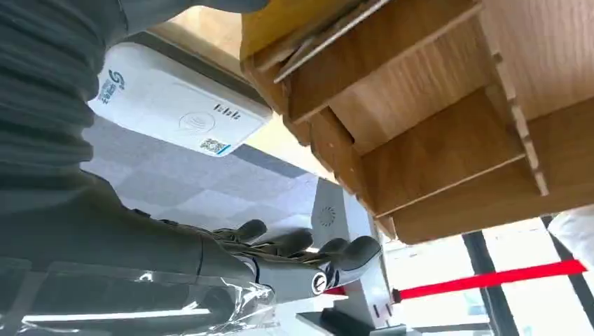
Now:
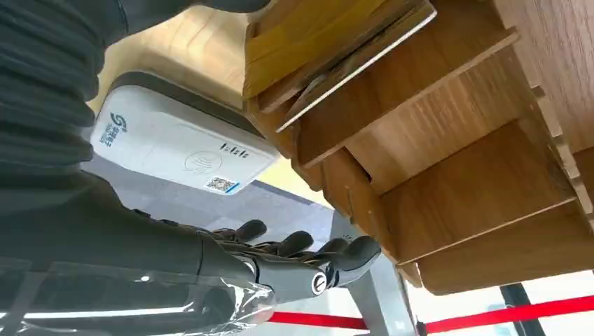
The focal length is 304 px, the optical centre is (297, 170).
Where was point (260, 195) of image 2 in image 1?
[244, 168]
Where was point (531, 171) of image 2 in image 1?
[492, 132]
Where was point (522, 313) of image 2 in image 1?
[487, 280]
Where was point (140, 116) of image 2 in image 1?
[137, 74]
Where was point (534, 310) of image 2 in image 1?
[497, 277]
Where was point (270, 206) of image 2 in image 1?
[254, 179]
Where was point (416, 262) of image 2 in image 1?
[391, 215]
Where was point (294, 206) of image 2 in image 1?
[278, 180]
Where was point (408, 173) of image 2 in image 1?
[387, 136]
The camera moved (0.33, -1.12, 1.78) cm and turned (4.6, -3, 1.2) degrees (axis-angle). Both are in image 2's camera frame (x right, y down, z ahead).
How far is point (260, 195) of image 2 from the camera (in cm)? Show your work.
Match in image 1: (244, 168)
Lens distortion: small
With the camera's turn undone = (244, 168) rotated by (-4.6, 3, -1.2) degrees = (260, 193)
Disparity in y = 193 - 195 = -2 px, too small to triangulate
Depth ≈ 212.4 cm
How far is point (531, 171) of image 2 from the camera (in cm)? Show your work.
Match in image 1: (492, 132)
Lens distortion: small
With the camera's turn undone = (492, 132) rotated by (-4.6, 3, -1.2) degrees = (513, 151)
Disparity in y = 151 - 171 = -20 px
Pixels from centre = 151 - 170 = -19 px
Depth = (focal length · move down - pixels from centre · move ahead) / disparity = (304 · (-1.12) - (-19) · 1.78) / (-20) = (-340.48 - (-33.82)) / (-20) = -306.66 / (-20) = 15.3 cm
